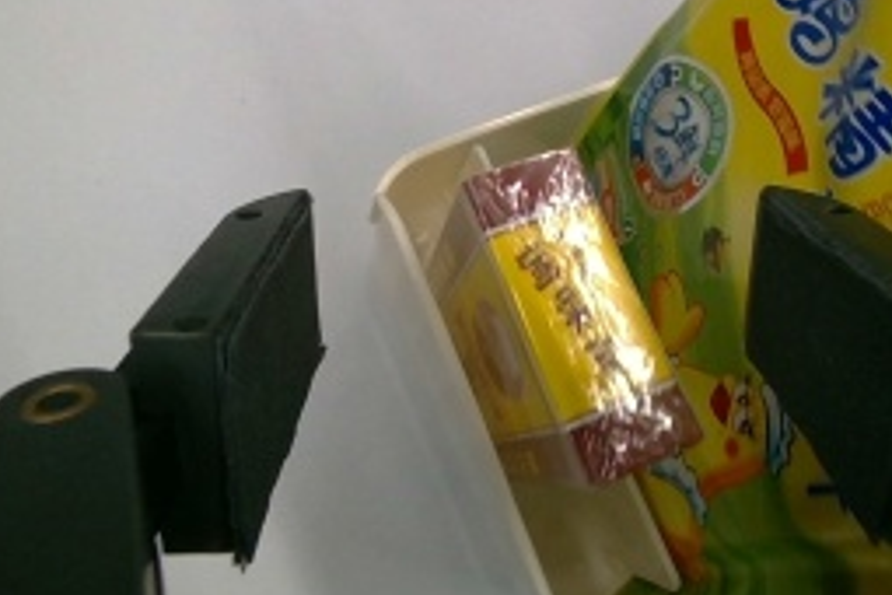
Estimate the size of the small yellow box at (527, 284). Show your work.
True span: about 6.0 cm
Edge pixels: (472, 165), (616, 476)
Span in pixels = sqrt((616 - 472)^2 + (476 - 165)^2) = 343 px
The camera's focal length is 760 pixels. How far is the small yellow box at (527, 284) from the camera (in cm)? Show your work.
Depth = focal length * true span / span in pixels = 760 * 6.0 / 343 = 13.3 cm
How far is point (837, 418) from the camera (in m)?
0.080
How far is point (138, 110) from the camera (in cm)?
26.5
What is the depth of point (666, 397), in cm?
13.2
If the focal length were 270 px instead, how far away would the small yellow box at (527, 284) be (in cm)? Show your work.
Depth = focal length * true span / span in pixels = 270 * 6.0 / 343 = 4.7 cm
